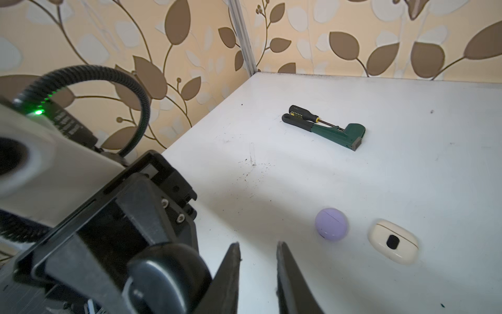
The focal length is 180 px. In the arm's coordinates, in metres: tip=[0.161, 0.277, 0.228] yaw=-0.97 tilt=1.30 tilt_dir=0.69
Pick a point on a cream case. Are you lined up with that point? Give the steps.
Cream case: at (392, 241)
Where the gripper would land if lowered vertically: below the picture
Error right in the picture ~ 0.140 m
Error up in the picture ~ 0.069 m
Picture right, in the arm's axes = (cos(yaw), sin(yaw)) = (cos(-0.97), sin(-0.97)) = (0.565, -0.825)
Picture up, in the arm's axes = (-sin(yaw), cos(yaw)) = (0.825, 0.565)
Move = error right * picture right + error up * picture up = 0.140 * (0.565, -0.825) + 0.069 * (0.825, 0.565) = (0.136, -0.077) m
New position = tip + move = (0.161, 0.277) + (0.136, -0.077) = (0.297, 0.200) m
Length of the move = sqrt(0.136**2 + (-0.077)**2) = 0.156 m
Lined up (within 0.02 m)? 0.156 >= 0.02, so no
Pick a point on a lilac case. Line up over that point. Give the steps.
Lilac case: at (331, 224)
Where the gripper would land if lowered vertically: below the picture
Error right in the picture ~ 0.069 m
Error up in the picture ~ 0.111 m
Picture right, in the arm's axes = (cos(yaw), sin(yaw)) = (cos(-0.97), sin(-0.97)) = (0.565, -0.825)
Picture up, in the arm's axes = (-sin(yaw), cos(yaw)) = (0.825, 0.565)
Move = error right * picture right + error up * picture up = 0.069 * (0.565, -0.825) + 0.111 * (0.825, 0.565) = (0.131, 0.006) m
New position = tip + move = (0.161, 0.277) + (0.131, 0.006) = (0.292, 0.283) m
Length of the move = sqrt(0.131**2 + 0.006**2) = 0.131 m
Already lined up (within 0.02 m)? 0.131 >= 0.02, so no
